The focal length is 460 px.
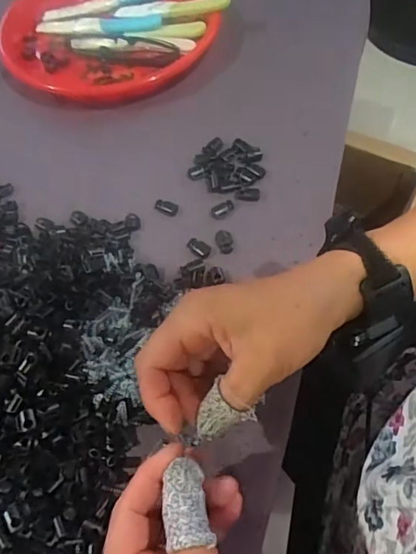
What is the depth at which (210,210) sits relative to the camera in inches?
16.56

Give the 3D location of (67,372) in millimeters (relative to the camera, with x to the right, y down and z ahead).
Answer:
(-98, 66, 327)

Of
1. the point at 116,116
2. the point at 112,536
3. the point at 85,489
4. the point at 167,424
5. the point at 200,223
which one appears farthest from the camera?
the point at 116,116

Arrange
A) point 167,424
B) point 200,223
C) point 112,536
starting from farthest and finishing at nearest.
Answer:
1. point 200,223
2. point 167,424
3. point 112,536

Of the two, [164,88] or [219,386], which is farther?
[164,88]

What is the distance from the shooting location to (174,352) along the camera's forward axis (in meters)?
0.261

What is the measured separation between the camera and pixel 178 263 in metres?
0.396

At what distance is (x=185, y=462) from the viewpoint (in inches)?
10.01

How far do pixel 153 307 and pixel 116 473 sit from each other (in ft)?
0.399

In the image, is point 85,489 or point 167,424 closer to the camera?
point 167,424

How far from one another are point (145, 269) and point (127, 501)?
0.189m

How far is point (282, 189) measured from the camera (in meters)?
0.430

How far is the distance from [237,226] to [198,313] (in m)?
0.166

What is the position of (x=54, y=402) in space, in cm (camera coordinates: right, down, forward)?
(-10.5, 8.6, 32.1)

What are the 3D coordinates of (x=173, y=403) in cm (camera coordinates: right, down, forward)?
(-1.9, 7.2, 26.3)

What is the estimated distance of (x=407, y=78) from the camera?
4.309ft

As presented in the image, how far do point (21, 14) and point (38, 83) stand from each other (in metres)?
0.185

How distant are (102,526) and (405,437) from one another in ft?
0.676

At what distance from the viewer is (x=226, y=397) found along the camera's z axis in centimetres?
25.3

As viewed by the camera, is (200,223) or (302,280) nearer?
(302,280)

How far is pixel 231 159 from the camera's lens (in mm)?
446

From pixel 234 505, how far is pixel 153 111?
41.5 cm

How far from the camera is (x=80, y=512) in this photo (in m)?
0.303
